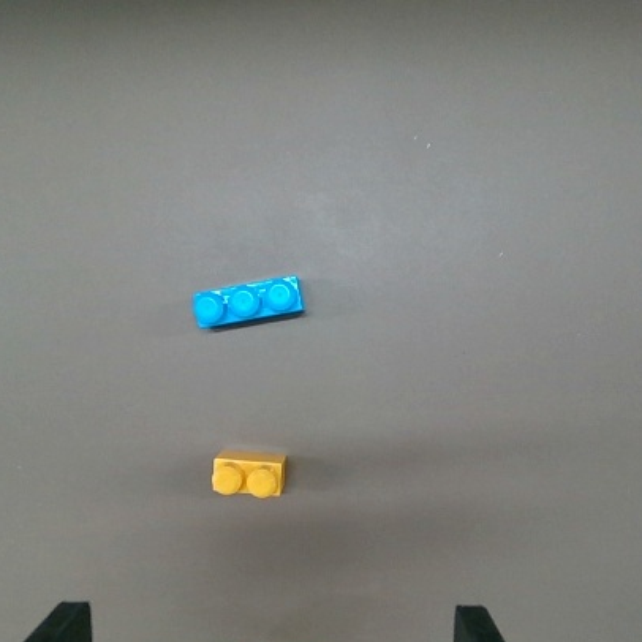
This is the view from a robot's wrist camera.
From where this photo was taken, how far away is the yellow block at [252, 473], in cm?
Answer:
55 cm.
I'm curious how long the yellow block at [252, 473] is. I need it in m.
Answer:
0.06 m.
